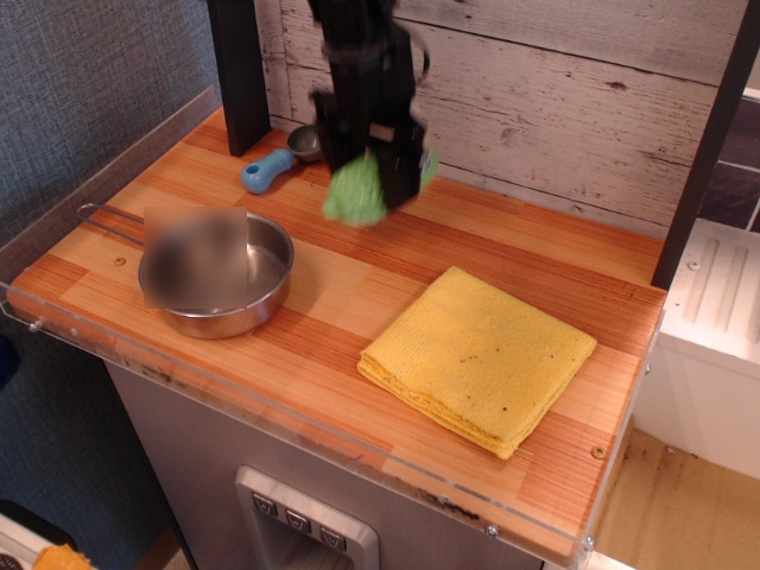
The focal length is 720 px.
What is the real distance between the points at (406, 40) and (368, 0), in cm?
4.2
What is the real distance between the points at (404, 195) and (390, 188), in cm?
2.1
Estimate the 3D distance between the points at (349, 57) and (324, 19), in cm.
2.6
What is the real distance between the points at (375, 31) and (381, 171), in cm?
8.4
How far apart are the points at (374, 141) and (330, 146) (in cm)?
3.8
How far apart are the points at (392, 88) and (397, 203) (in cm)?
7.3
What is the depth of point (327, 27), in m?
0.421
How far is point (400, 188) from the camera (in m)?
0.478
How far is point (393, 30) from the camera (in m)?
0.441
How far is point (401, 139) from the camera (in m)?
0.448
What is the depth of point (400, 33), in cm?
44.0
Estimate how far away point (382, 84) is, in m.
0.447
